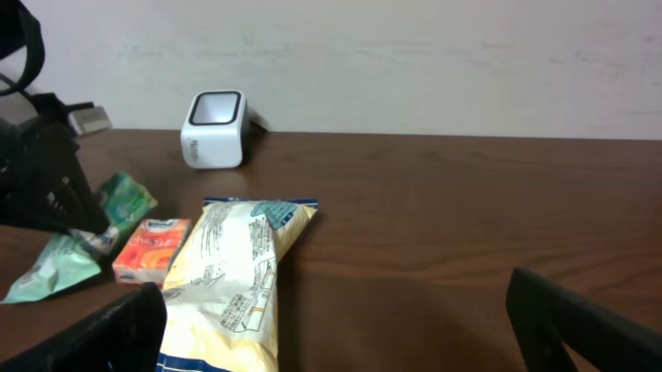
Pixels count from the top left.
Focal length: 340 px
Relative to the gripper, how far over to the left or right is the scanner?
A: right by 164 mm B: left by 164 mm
B
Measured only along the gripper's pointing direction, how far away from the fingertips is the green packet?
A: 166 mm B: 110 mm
A
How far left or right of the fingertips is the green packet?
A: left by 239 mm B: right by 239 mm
A
